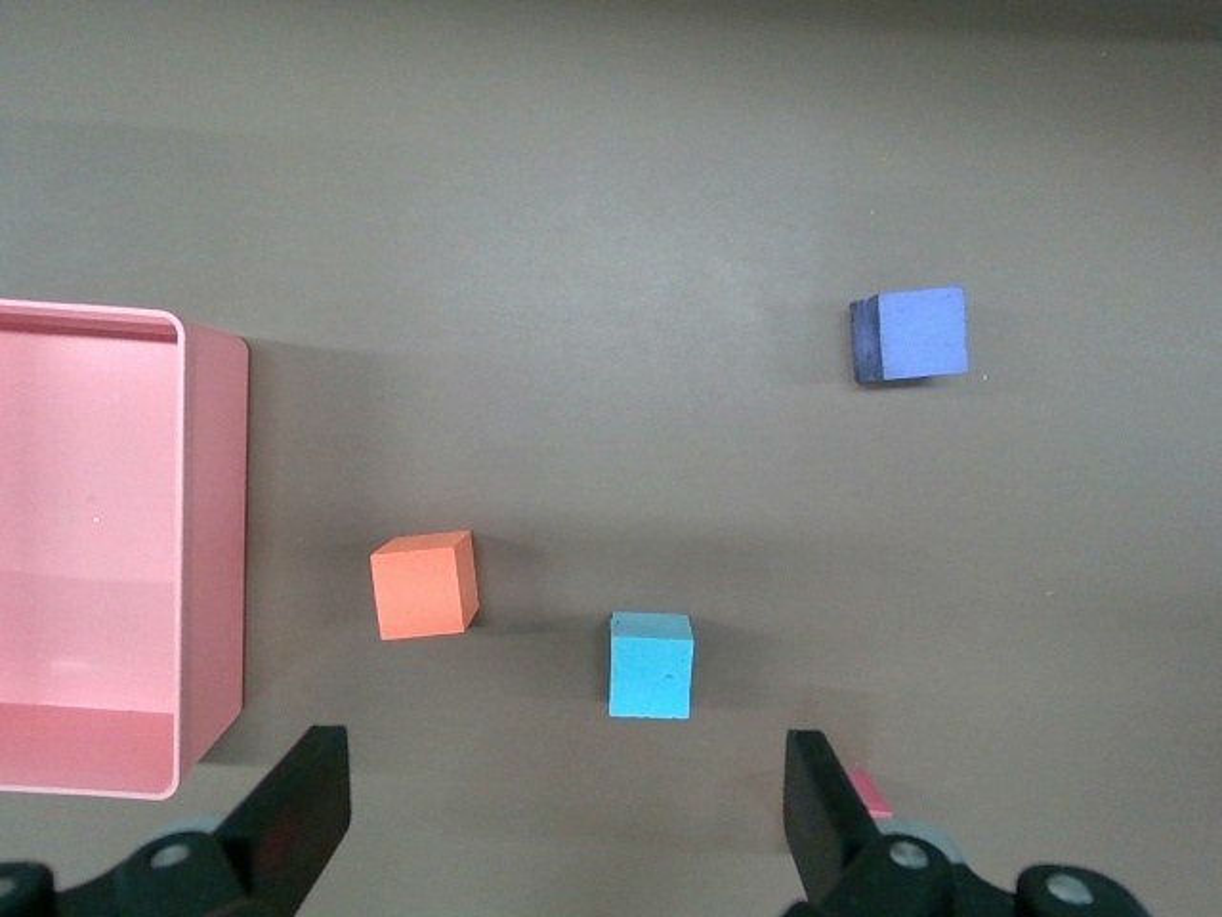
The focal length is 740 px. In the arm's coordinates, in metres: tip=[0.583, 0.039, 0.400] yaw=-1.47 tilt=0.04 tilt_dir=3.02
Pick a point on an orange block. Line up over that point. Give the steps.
Orange block: at (426, 581)
Where the gripper would land: (609, 479)
Offset right in the picture ≈ -0.128 m
Offset up in the picture ≈ -0.060 m
Picture right, in the arm's axes = (cos(yaw), sin(yaw)) = (cos(-1.47), sin(-1.47)) = (0.101, -0.995)
Picture up, in the arm's axes = (-sin(yaw), cos(yaw)) = (0.995, 0.101)
Move = offset right × picture right + offset up × picture up = -0.128 × (0.101, -0.995) + (-0.060) × (0.995, 0.101) = (-0.073, 0.121) m
Target = tip + move = (0.583, 0.039) + (-0.073, 0.121) = (0.510, 0.160) m
Length of the move = √((-0.073)² + 0.121²) = 0.141 m
Lined up before moving (within 0.02 m)? 0.141 ≥ 0.02, so no
